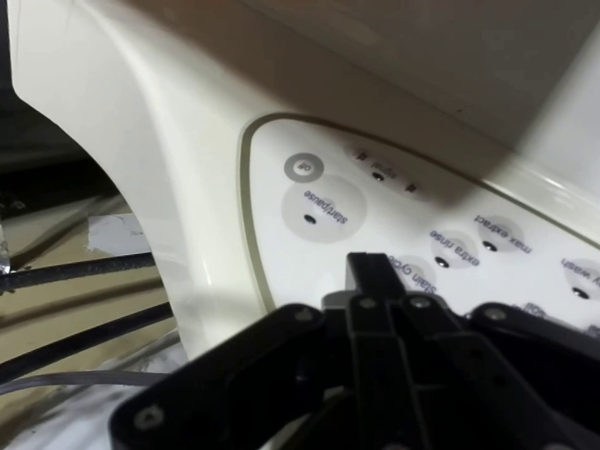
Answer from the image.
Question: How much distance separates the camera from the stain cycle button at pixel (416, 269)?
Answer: roughly 0.185 m

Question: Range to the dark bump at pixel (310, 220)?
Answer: roughly 0.200 m

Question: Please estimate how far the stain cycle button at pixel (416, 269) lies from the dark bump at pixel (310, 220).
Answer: roughly 0.049 m

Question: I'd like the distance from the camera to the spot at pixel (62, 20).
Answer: roughly 0.315 m

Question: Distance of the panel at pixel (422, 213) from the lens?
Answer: roughly 0.201 m

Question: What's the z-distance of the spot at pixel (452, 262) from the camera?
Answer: roughly 0.187 m

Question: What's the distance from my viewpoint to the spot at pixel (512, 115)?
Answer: roughly 0.225 m

